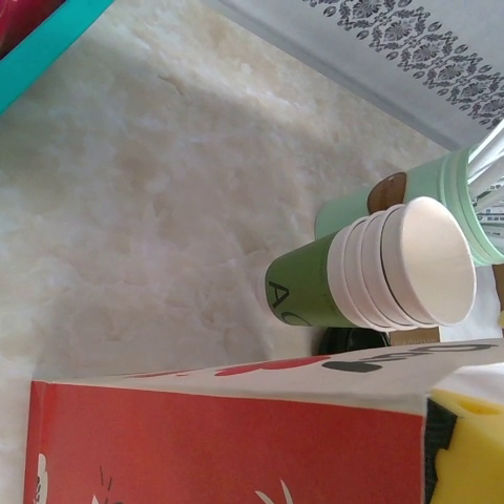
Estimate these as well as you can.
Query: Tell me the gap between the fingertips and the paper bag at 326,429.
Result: I'd put it at 32 mm.
